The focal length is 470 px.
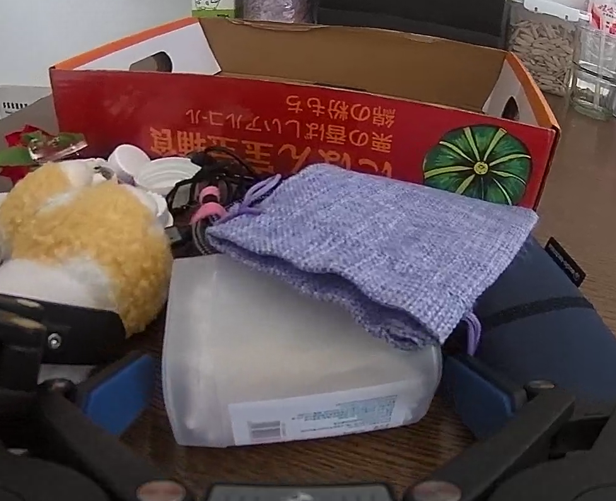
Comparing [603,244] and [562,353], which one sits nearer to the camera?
[562,353]

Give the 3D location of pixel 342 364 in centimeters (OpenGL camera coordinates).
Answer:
(1.0, -3.3, -13.2)

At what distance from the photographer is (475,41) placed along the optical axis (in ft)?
1.80

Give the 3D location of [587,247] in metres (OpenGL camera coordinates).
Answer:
(0.175, 0.001, -0.256)

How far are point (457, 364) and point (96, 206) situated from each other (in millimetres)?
134

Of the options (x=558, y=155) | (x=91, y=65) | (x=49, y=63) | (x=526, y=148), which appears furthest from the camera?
(x=49, y=63)

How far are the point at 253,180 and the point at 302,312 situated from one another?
0.13 meters

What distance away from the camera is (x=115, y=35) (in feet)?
2.82

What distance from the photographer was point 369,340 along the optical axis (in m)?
0.14

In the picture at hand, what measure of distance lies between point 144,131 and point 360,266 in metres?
0.20

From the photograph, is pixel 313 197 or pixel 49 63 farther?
pixel 49 63

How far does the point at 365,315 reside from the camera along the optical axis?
0.14 metres

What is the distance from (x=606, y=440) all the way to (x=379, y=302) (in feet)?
0.25

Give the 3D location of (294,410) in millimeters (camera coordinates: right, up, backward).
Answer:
(-4, -47, -132)

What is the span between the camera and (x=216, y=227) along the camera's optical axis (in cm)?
16.3

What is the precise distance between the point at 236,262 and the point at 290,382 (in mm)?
48

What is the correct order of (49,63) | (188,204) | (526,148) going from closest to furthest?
(526,148) < (188,204) < (49,63)

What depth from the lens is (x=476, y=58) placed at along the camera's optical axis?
1.309 feet

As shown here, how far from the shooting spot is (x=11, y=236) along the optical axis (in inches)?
6.63

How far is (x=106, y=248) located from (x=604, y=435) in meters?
0.15

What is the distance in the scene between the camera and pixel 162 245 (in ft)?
0.56

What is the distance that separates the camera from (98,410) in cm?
9.7

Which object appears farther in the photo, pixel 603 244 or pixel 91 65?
pixel 91 65
